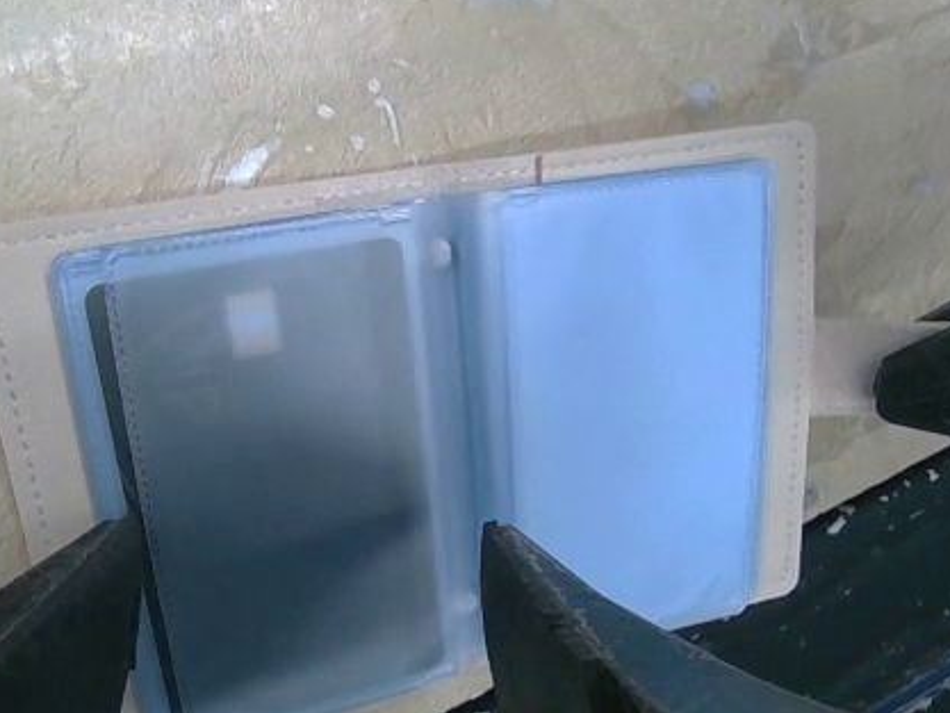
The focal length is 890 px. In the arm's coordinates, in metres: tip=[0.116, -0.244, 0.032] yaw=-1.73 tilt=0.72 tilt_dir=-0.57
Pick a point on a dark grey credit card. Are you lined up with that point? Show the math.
Dark grey credit card: at (276, 481)
Going straight down, the gripper lands at: (288, 519)
Offset right in the picture ≈ -0.002 m
Offset up in the picture ≈ 0.007 m
Picture right, in the arm's axes = (cos(yaw), sin(yaw)) = (cos(-1.73), sin(-1.73)) = (-0.159, -0.987)
Picture up, in the arm's axes = (-sin(yaw), cos(yaw)) = (0.987, -0.159)
Move = offset right × picture right + offset up × picture up = -0.002 × (-0.159, -0.987) + 0.007 × (0.987, -0.159) = (0.007, 0.001) m
Goal = tip + move = (0.116, -0.244) + (0.007, 0.001) = (0.123, -0.243) m
Length of the move = √(0.007² + 0.001²) = 0.007 m
Lined up (within 0.02 m)? 0.007 < 0.02, so yes
